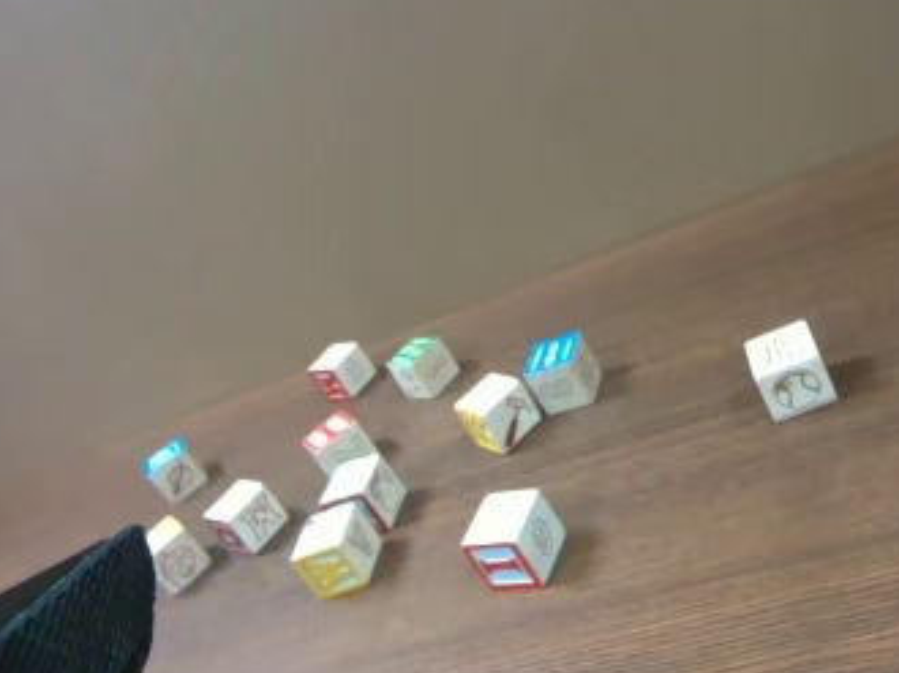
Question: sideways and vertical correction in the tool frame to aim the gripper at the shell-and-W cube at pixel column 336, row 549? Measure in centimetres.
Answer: It's 11.9 centimetres left and 23.1 centimetres down.

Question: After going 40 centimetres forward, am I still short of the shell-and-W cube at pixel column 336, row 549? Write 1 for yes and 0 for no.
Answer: 0

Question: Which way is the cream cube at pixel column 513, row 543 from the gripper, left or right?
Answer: Hmm, left.

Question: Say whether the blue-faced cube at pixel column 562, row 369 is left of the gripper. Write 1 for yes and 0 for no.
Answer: 1

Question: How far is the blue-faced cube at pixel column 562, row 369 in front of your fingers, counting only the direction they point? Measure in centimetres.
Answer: Around 33.4 centimetres to go.

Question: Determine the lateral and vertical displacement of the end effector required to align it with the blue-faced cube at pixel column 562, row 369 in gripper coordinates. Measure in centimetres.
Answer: Go 1.2 centimetres left and 17.9 centimetres down.

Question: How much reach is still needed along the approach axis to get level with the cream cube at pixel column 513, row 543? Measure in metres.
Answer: Approximately 0.211 metres.

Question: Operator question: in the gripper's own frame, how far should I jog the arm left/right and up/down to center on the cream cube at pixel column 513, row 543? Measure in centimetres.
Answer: It's 2.9 centimetres left and 18.7 centimetres down in the gripper's frame.

